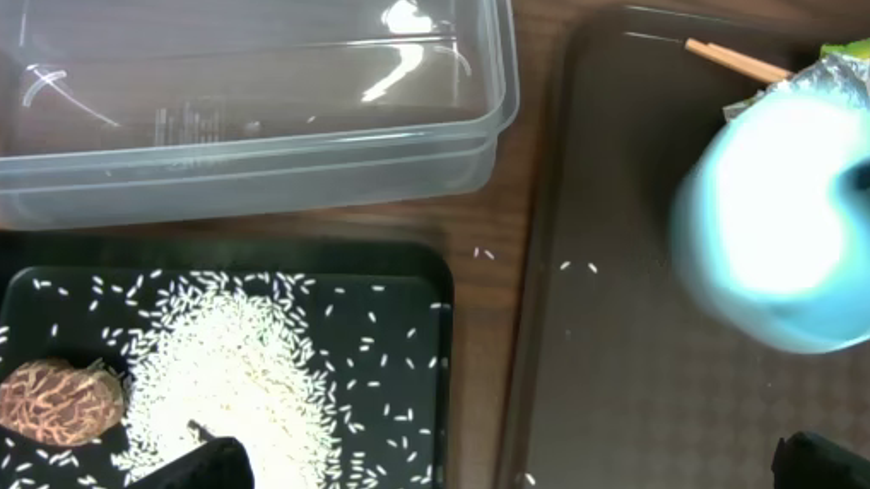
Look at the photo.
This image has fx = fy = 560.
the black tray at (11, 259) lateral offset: 0.29 m left.
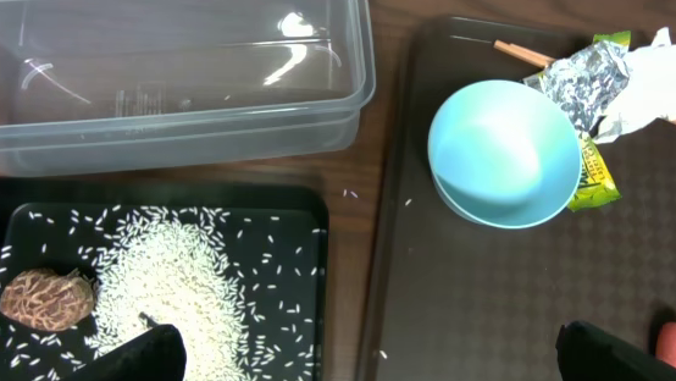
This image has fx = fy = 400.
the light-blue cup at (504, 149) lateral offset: 0.12 m right.
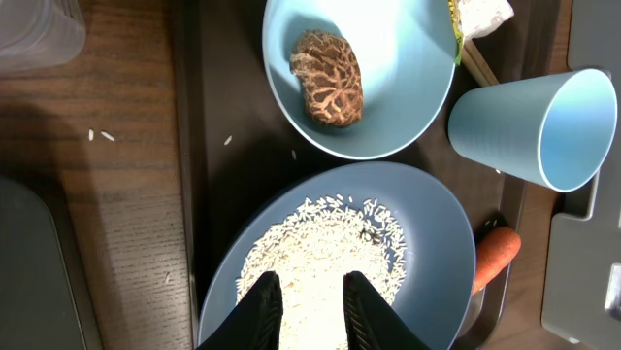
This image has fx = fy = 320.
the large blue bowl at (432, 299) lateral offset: 0.10 m right.
